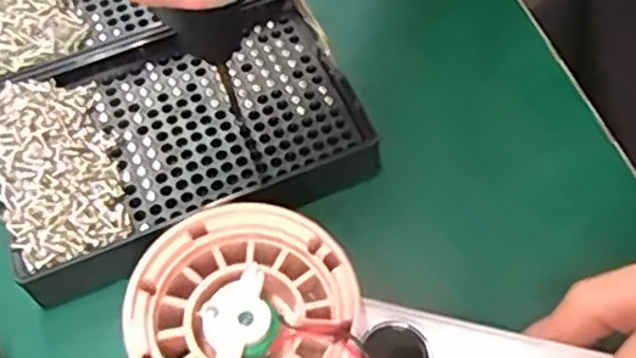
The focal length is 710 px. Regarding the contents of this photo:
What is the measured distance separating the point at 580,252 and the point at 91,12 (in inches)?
8.92

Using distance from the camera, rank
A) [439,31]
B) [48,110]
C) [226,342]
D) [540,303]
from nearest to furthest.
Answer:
[226,342] → [540,303] → [48,110] → [439,31]

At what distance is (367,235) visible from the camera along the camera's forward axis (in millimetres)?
278

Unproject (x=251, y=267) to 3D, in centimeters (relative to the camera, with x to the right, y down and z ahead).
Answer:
(-1.9, 2.6, 20.9)

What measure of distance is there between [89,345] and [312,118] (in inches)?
4.62

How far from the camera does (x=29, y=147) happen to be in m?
0.269

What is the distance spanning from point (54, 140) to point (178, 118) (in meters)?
0.046

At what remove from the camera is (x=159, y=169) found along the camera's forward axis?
273mm

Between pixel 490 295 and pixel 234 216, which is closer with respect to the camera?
pixel 234 216

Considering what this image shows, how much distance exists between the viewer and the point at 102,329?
26.0 centimetres

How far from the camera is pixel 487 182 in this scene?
0.916 ft

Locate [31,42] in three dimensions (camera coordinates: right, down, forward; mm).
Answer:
(-116, -55, 299)

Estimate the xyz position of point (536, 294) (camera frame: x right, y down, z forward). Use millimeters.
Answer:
(81, 43, 255)

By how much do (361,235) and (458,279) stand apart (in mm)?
42

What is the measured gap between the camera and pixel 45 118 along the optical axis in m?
0.278

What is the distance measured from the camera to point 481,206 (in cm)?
27.6

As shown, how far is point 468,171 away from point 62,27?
179mm

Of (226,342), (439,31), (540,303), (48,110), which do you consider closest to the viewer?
(226,342)

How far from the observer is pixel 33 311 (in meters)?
0.258

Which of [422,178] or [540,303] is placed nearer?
[540,303]

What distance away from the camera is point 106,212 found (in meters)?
0.261

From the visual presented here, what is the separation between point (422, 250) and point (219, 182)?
0.269ft
